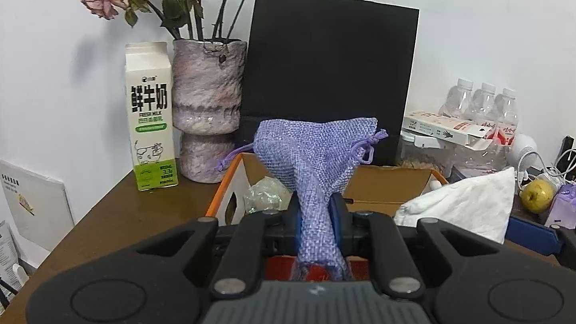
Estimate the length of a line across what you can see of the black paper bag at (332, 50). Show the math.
True span ≈ 24.5 cm
Edge pixels: (249, 38), (411, 62)
Span in pixels = √((411 - 249)² + (62 - 38)²) = 164 px
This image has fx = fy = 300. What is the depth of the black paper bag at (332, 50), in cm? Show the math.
Distance from the camera = focal length · true span / span in pixels = 300 · 24.5 / 164 = 44.8 cm
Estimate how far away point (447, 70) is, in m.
0.553
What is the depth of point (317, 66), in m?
0.438
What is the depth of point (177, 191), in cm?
43.7
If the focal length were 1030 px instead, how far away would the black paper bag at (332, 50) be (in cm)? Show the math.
Distance from the camera = focal length · true span / span in pixels = 1030 · 24.5 / 164 = 153.9 cm
